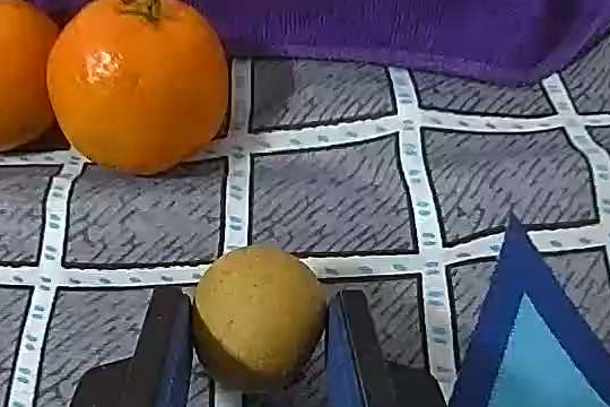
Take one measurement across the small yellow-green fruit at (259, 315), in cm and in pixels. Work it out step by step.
Physical span ≈ 2.6 cm
Edges: (259, 244), (259, 391)
Span in the image = 391 - 244 = 147 px
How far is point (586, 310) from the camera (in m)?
0.131
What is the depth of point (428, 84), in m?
0.175
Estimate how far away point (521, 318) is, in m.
0.132
